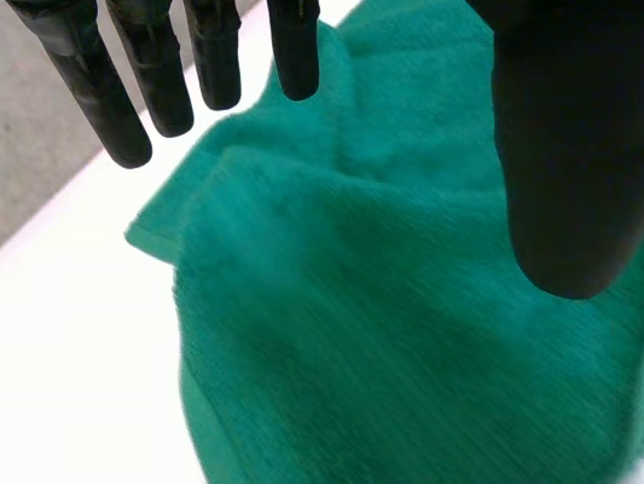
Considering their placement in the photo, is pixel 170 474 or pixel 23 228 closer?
pixel 170 474

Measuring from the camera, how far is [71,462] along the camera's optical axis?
261 mm

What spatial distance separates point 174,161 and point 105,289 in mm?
166

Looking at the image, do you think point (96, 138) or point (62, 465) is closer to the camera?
point (62, 465)

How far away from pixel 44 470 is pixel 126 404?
0.07 meters

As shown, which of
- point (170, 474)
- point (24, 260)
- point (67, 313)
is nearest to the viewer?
point (170, 474)

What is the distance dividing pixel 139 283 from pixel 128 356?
0.07 m

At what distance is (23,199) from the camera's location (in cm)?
62.5

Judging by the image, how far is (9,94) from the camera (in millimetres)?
581

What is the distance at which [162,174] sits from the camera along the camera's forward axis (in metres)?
0.48

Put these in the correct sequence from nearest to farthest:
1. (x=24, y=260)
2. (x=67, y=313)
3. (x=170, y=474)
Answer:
(x=170, y=474)
(x=67, y=313)
(x=24, y=260)

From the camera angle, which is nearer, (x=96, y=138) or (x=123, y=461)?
(x=123, y=461)

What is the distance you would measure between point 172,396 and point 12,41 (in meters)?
0.55

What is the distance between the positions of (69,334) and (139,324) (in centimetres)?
8.5

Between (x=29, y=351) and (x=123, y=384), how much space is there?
15.3 centimetres

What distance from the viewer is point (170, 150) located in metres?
0.52

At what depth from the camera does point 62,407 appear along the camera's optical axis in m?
0.30

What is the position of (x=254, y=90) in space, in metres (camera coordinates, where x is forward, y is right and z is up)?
(0.504, -0.073, 0.162)

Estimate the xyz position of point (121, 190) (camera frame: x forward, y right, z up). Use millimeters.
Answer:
(515, -222, 57)

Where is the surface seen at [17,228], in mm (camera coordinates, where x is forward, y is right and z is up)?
(626, -416, 19)

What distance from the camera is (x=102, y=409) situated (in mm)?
277

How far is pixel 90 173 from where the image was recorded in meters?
0.62

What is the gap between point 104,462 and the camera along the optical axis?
24.7 cm
